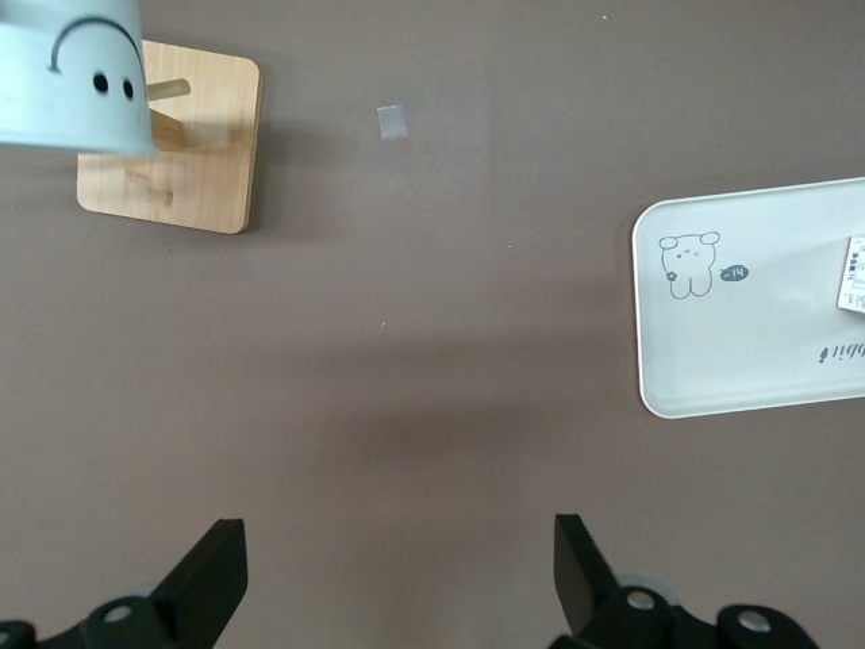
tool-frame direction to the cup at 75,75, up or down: Up
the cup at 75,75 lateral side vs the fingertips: Left
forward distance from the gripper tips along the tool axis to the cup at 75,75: 8cm
